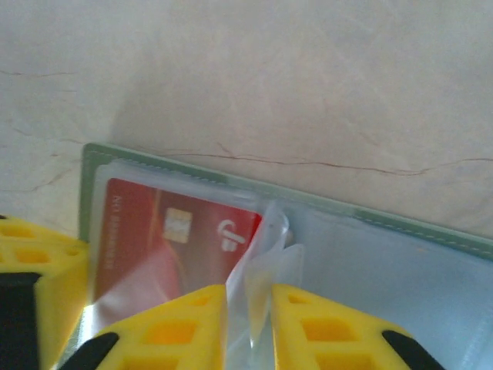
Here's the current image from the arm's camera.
the red card at pixel (177, 232) left-right relation to gripper	left
tool tip to the red card at pixel (177, 232) along axis	1.6 cm
